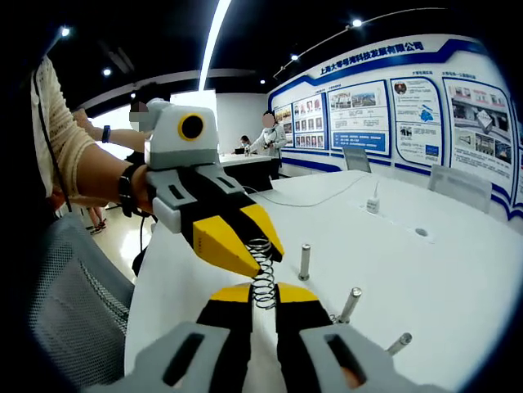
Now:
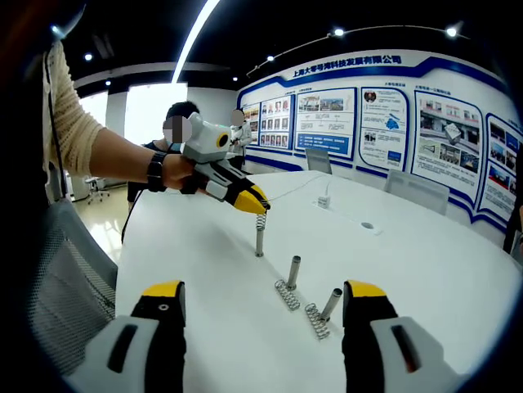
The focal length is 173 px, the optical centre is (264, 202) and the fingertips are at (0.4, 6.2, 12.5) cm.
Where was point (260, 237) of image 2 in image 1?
[306, 257]
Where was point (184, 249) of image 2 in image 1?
[212, 272]
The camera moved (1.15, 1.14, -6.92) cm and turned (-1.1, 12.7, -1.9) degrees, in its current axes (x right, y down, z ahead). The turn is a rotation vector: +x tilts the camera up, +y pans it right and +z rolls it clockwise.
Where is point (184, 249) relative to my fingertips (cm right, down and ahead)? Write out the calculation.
Same point in image 1: (212, 272)
Lens distortion: too large to triangulate
Depth ≈ 30.6 cm
Right of the camera ≈ -15.9 cm
Down from the camera ≈ 9.2 cm
Offset = (right, down, depth) - fingertips = (-15.9, 9.2, 30.6) - (0.4, 6.2, 12.5) = (-16.3, 3.0, 18.1) cm
Would closing now pinch that exact spot? no
